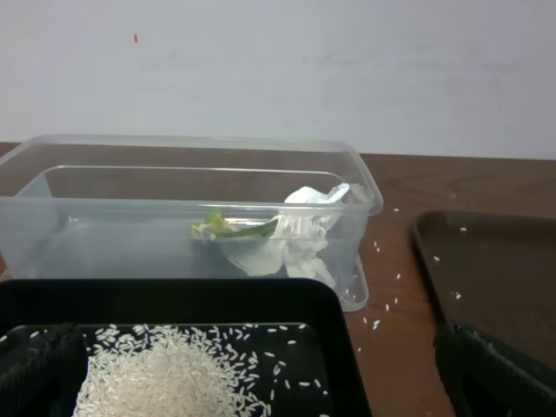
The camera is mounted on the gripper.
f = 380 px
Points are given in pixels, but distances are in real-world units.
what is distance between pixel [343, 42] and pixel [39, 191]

42 cm.

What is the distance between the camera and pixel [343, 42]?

52 cm.

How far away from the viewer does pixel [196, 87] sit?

55 cm.

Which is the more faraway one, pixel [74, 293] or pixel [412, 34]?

Pixel [412, 34].

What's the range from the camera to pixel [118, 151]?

38 cm.

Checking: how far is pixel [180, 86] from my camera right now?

55 cm.

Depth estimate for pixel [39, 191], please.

35 cm.

